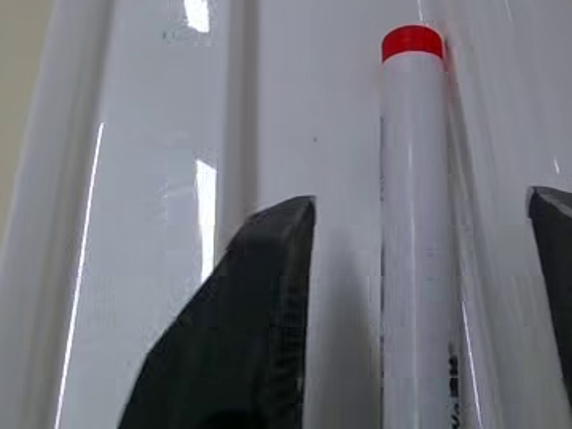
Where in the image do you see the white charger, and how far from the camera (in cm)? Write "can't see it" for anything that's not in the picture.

can't see it

Check whether the camera can see a red marker.

yes

